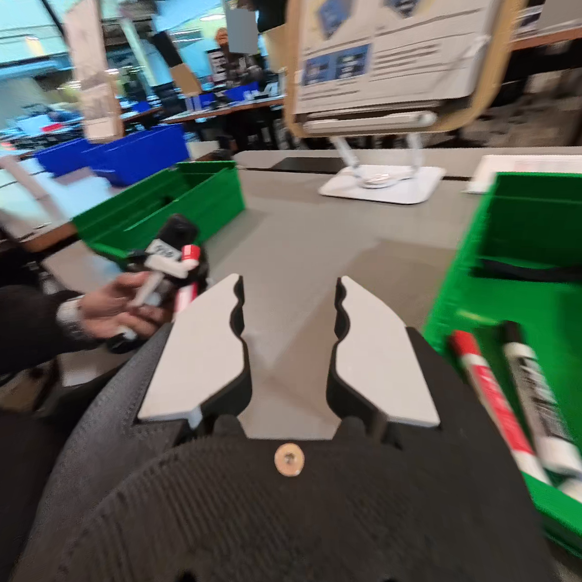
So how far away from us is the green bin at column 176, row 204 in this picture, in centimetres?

43.3 cm

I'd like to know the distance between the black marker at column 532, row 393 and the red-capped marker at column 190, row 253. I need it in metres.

0.333 m

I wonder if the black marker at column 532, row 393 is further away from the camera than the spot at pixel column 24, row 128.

no

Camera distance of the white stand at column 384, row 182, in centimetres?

51.3 cm

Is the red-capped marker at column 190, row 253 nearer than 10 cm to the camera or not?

no

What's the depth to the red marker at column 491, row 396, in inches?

7.6 in

